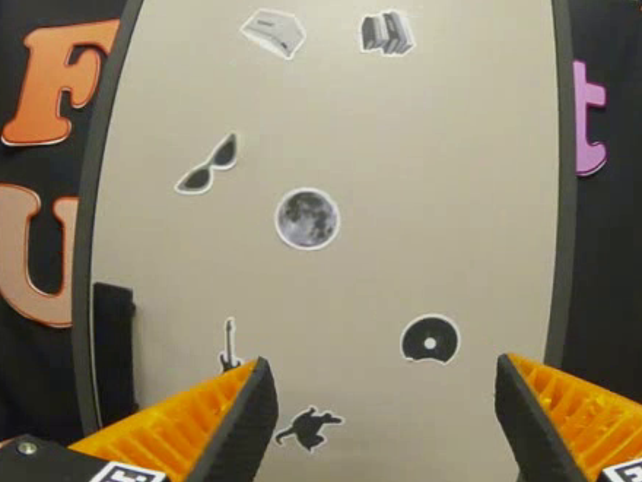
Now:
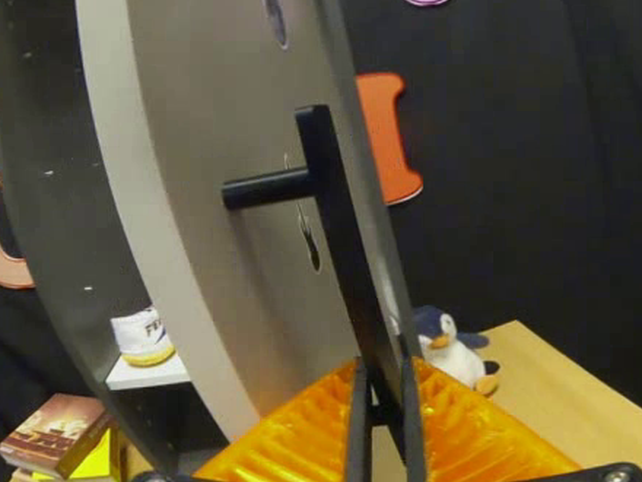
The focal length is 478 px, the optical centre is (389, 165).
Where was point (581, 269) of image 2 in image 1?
hidden
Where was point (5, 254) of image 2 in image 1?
[29, 282]
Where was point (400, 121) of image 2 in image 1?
hidden
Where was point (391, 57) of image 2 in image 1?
hidden
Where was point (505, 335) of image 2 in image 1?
out of view
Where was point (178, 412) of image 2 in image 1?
out of view
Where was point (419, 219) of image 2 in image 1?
hidden
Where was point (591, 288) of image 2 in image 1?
hidden
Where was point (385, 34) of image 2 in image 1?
hidden
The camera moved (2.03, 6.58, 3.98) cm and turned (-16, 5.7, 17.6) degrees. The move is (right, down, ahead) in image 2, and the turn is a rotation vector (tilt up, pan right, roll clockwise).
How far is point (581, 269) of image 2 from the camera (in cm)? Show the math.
Same point in image 1: hidden, so can't triangulate
Depth ~ 95.4 cm
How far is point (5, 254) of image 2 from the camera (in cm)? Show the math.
Same point in image 1: (29, 282)
Lens distortion: too large to triangulate
Depth ~ 74.4 cm
